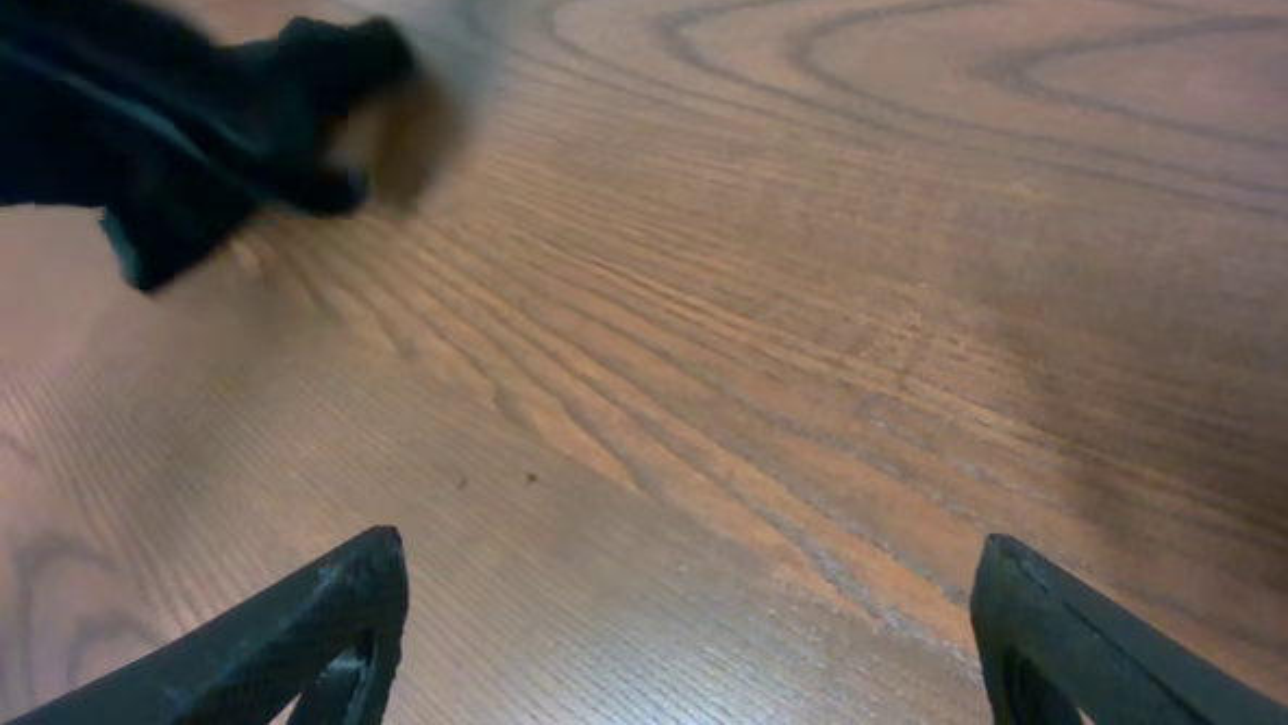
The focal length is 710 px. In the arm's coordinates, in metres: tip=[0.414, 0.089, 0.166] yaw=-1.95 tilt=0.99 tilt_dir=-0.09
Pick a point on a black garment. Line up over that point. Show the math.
Black garment: pixel (177, 103)
Going straight down, the gripper lands at: (892, 665)
Offset right in the picture ≈ -0.334 m
Offset up in the picture ≈ 0.278 m
Picture right, in the arm's axes = (cos(yaw), sin(yaw)) = (cos(-1.95), sin(-1.95)) = (-0.370, -0.929)
Picture up, in the arm's axes = (-sin(yaw), cos(yaw)) = (0.929, -0.370)
Move = offset right · picture right + offset up · picture up = -0.334 · (-0.370, -0.929) + 0.278 · (0.929, -0.370) = (0.382, 0.207) m
Target = tip + move = (0.414, 0.089) + (0.382, 0.207) = (0.796, 0.296) m
Distance to move = √(0.382² + 0.207²) = 0.434 m
Already lined up (within 0.02 m)? 0.434 ≥ 0.02, so no
